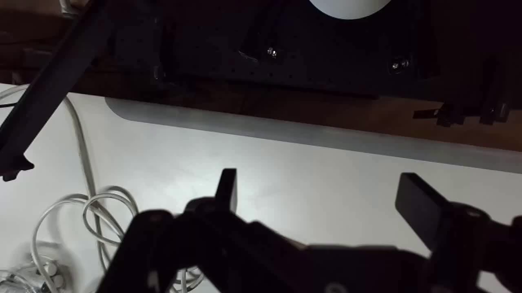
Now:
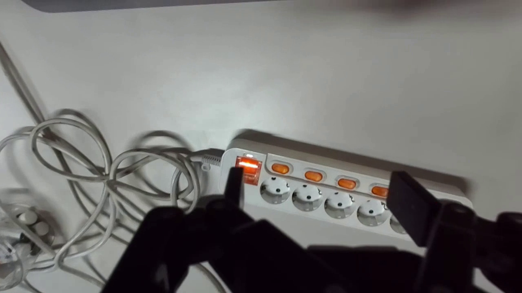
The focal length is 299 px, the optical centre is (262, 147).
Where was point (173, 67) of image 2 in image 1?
[208, 171]
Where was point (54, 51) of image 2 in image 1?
[122, 145]
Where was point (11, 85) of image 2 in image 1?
[80, 162]
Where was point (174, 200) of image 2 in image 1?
[183, 272]
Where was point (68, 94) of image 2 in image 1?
[122, 176]
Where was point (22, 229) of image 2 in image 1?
[45, 279]
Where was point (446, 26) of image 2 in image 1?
[395, 177]
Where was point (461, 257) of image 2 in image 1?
on the gripper
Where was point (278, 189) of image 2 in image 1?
hidden
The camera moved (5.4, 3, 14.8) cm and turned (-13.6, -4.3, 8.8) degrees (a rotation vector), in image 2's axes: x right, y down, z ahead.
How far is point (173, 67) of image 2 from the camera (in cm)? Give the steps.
In image 1: (208, 171)
Lens distortion: small
With the camera's turn undone = (208, 171) rotated by (13.6, 4.3, -8.8) degrees = (229, 106)
Parallax in x = 229 - 173 = 56 px
Pixels from centre = 229 - 262 = -33 px
Depth = (focal length * move right - pixels from centre * move ahead) / parallax = (299 * 5.4 - (-33) * 14.8) / 56 = (1614.6 - (-488.4)) / 56 = 2103 / 56 = 37.6 cm
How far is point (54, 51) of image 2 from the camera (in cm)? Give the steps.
In image 1: (122, 145)
Lens distortion: small
With the camera's turn undone = (122, 145) rotated by (13.6, 4.3, -8.8) degrees = (142, 94)
Parallax in x = 142 - 54 = 88 px
Pixels from centre = 142 - 262 = -120 px
Depth = (focal length * move right - pixels from centre * move ahead) / parallax = (299 * 5.4 - (-120) * 14.8) / 88 = (1614.6 - (-1776)) / 88 = 3390.6 / 88 = 38.5 cm
